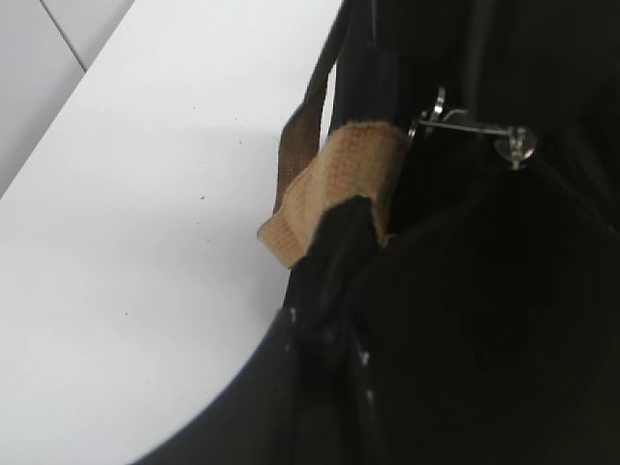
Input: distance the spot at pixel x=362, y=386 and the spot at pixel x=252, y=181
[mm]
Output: 334
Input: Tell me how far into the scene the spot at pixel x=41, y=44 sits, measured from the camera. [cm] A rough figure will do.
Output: 48
